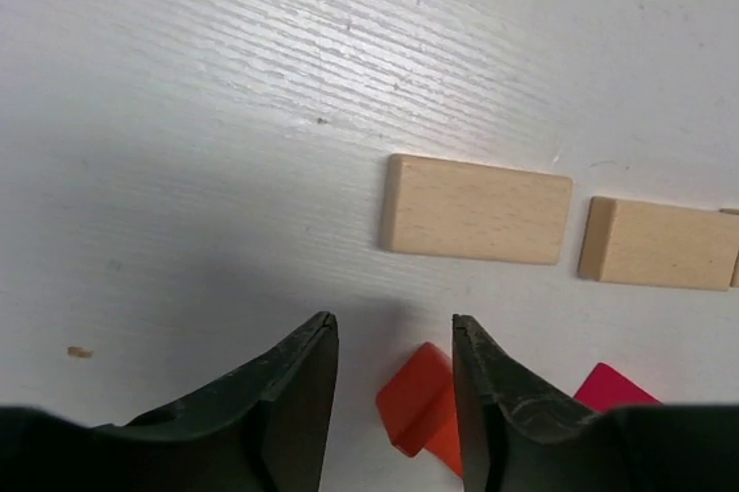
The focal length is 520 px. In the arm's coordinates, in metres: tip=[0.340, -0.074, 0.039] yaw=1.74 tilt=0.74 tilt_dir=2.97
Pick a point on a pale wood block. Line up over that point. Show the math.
Pale wood block: pixel (446, 209)
Where the gripper would land: (372, 301)
Gap right in the picture ≈ 0.021 m
Gap up in the picture ≈ 0.032 m
Picture right, in the arm's axes = (cos(yaw), sin(yaw)) = (cos(1.74), sin(1.74)) = (-0.168, 0.986)
Picture up, in the arm's axes = (-sin(yaw), cos(yaw)) = (-0.986, -0.168)
Move = gap right * picture right + gap up * picture up = 0.021 * (-0.168, 0.986) + 0.032 * (-0.986, -0.168) = (-0.035, 0.015) m
Target = tip + move = (0.340, -0.074) + (-0.035, 0.015) = (0.305, -0.059) m
Distance to move = sqrt((-0.035)^2 + 0.015^2) = 0.038 m
Lined up to begin with (within 0.02 m)? 0.038 >= 0.02, so no
